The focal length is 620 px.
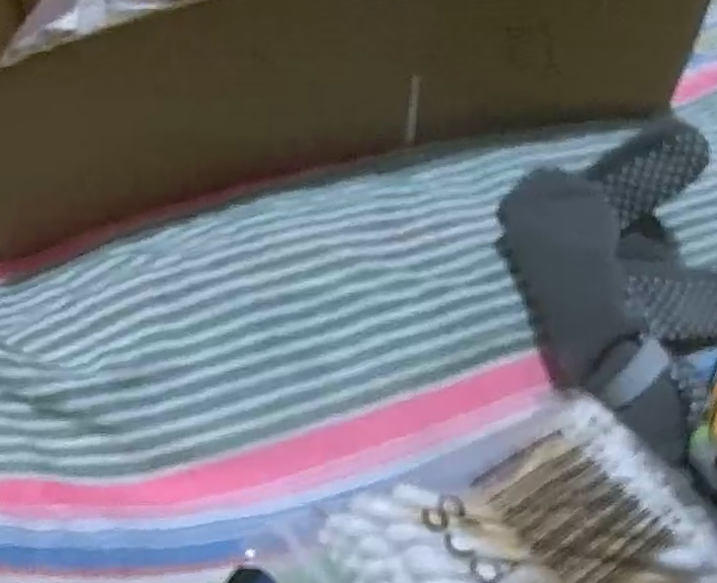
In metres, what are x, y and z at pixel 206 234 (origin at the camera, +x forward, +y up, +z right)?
(0.178, 0.017, -0.045)

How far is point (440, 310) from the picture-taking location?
167mm

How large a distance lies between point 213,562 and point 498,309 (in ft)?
0.326

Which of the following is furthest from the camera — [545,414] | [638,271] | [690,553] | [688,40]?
[688,40]

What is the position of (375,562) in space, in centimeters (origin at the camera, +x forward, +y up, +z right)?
(11.1, -5.1, 0.2)

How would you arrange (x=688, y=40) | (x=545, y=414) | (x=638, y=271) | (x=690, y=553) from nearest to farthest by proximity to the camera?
(x=690, y=553) → (x=545, y=414) → (x=638, y=271) → (x=688, y=40)

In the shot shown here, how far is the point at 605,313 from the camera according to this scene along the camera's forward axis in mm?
147

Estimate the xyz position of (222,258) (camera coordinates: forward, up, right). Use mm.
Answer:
(173, 10, -38)

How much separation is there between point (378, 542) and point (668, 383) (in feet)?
0.279

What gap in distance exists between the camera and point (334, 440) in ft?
0.493

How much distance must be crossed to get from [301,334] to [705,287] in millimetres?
124

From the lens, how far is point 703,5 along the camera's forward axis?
181 mm

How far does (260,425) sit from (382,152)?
98mm

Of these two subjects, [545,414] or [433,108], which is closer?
[545,414]

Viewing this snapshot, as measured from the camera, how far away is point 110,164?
0.172 meters

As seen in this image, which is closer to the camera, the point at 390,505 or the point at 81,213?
the point at 390,505

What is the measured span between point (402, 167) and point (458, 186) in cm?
1.9

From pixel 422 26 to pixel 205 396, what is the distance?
116 millimetres

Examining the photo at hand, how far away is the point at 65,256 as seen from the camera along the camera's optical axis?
0.178 metres

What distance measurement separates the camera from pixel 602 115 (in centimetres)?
21.6

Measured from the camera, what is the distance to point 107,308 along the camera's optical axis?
16.3 centimetres

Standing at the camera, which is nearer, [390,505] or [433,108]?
[390,505]

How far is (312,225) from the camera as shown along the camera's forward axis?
0.589 feet
